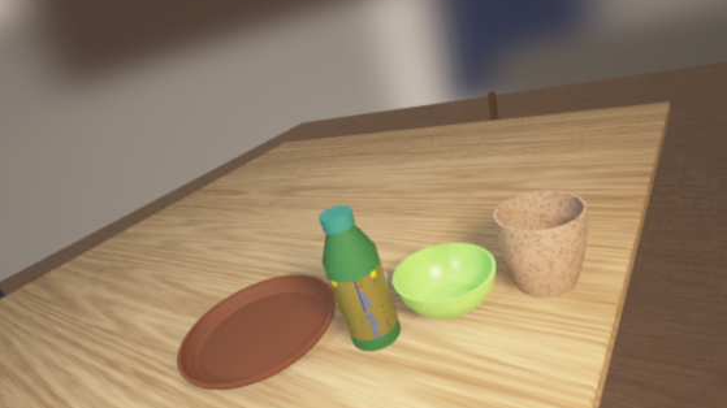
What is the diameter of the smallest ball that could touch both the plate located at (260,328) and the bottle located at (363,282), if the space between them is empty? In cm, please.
2.1
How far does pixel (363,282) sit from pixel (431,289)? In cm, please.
11.7
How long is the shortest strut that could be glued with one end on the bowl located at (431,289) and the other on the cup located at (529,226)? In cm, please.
0.9
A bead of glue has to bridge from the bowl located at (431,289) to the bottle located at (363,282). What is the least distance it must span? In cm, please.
0.6
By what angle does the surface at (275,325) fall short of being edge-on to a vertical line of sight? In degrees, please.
90
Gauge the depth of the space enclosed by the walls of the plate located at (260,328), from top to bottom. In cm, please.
1.4
